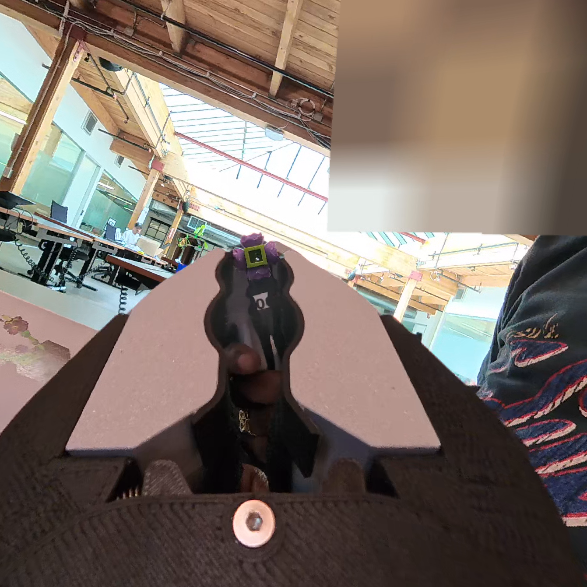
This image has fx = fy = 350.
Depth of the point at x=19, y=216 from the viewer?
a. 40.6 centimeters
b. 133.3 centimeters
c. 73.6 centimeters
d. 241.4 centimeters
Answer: d. 241.4 centimeters
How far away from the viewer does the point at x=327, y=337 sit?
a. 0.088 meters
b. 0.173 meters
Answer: a. 0.088 meters
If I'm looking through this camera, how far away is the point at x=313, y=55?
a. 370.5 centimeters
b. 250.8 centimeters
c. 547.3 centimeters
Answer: a. 370.5 centimeters
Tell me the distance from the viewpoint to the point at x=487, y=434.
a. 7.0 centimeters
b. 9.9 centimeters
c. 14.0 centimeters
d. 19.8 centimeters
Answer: a. 7.0 centimeters
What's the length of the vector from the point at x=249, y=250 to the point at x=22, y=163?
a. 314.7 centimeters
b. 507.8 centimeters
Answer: b. 507.8 centimeters
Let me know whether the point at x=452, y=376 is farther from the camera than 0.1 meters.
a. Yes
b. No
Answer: b. No
